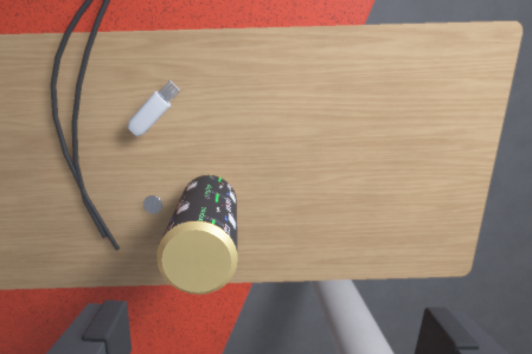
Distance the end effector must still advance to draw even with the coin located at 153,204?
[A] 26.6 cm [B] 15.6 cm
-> A
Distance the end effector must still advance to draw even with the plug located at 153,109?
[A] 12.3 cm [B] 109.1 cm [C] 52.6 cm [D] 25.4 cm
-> D
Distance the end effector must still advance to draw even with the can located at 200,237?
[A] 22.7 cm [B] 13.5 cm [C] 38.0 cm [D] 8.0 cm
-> B
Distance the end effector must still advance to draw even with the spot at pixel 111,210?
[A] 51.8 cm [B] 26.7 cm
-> B
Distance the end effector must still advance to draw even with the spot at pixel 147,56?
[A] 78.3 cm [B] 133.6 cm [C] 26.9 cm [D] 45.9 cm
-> C
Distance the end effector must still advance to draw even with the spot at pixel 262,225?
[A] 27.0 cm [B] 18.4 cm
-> A
